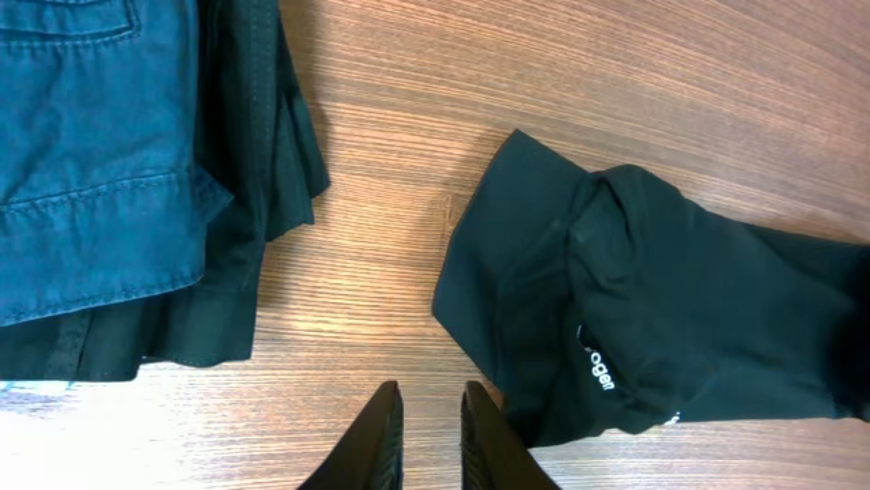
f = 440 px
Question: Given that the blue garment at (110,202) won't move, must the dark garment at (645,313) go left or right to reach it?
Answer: left

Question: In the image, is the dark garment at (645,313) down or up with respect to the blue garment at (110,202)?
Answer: down

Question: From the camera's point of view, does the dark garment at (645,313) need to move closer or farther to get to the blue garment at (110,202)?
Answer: closer

